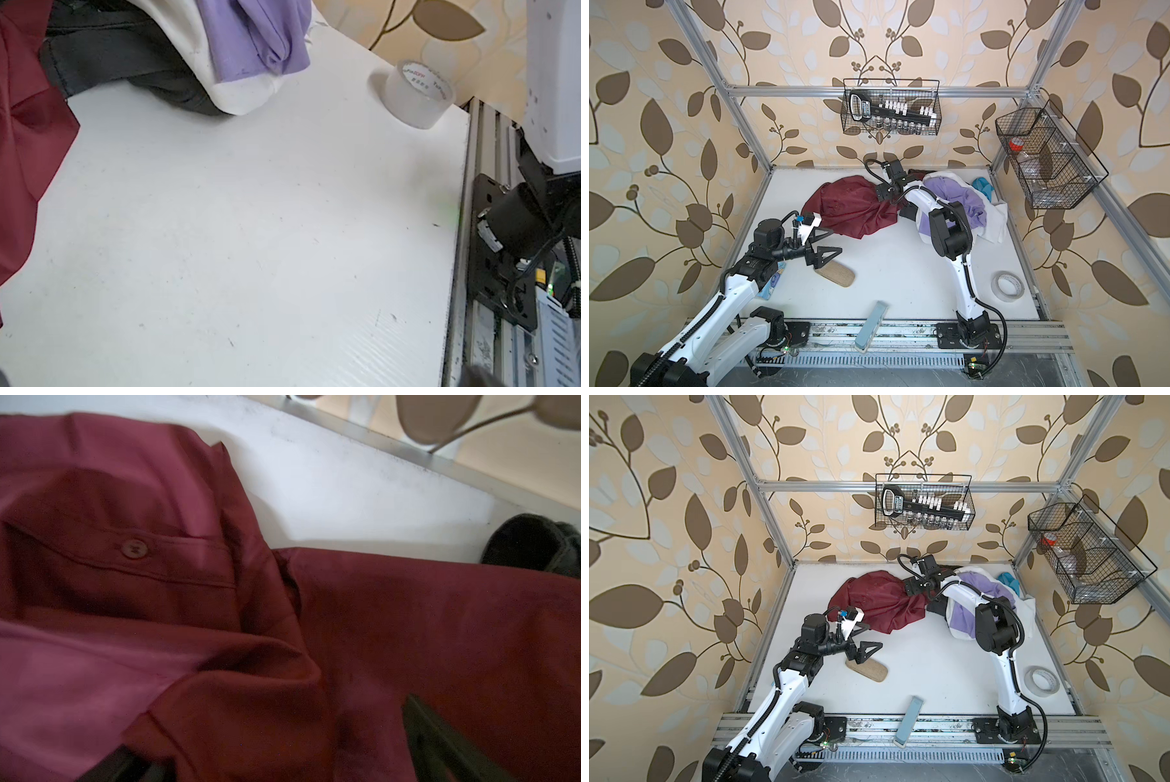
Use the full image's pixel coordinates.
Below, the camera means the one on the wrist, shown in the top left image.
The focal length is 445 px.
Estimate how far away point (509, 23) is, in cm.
67.5
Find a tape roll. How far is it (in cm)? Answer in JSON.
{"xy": [418, 91], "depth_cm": 58.8}
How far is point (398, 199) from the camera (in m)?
0.496
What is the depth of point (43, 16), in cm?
35.5
